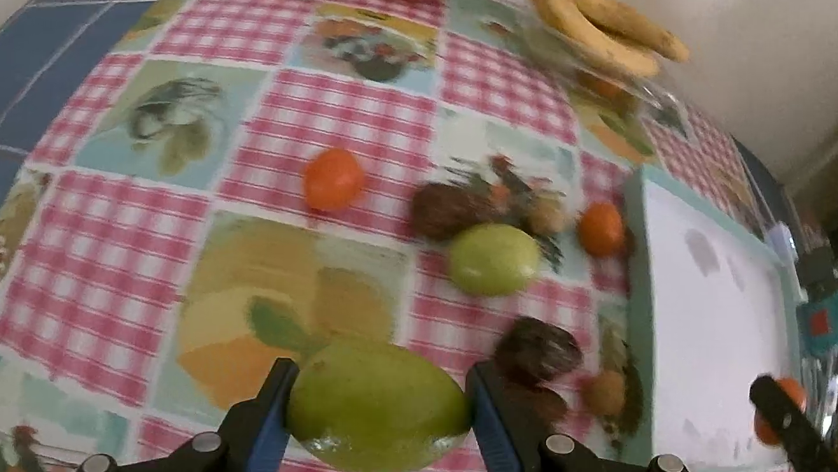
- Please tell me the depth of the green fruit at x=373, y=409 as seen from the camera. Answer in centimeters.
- Maybe 8.8 cm.
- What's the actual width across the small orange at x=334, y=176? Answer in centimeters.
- That'd be about 3.2 cm.
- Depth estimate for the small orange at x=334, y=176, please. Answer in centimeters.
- The camera is 19.8 cm from the small orange at x=334, y=176.
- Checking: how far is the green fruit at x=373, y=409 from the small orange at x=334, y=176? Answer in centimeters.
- roughly 13.7 cm
